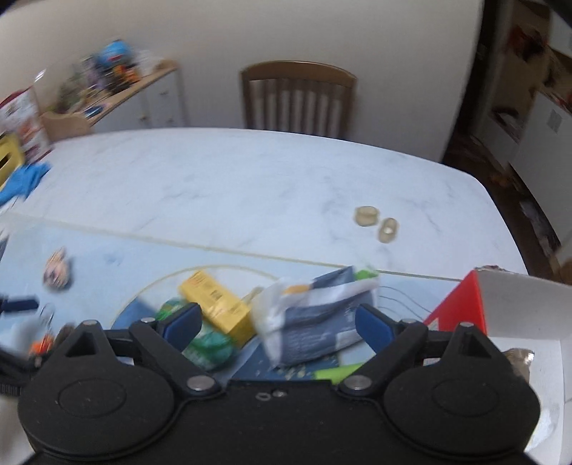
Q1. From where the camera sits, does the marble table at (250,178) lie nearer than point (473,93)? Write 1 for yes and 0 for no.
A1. 1

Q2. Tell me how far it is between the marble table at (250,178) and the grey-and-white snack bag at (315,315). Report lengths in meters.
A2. 0.261

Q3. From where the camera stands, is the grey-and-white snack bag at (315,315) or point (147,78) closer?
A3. grey-and-white snack bag at (315,315)

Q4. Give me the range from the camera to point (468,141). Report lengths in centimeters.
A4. 209.0

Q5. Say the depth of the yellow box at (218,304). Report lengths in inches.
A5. 9.1

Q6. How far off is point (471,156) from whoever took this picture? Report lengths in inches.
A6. 78.6

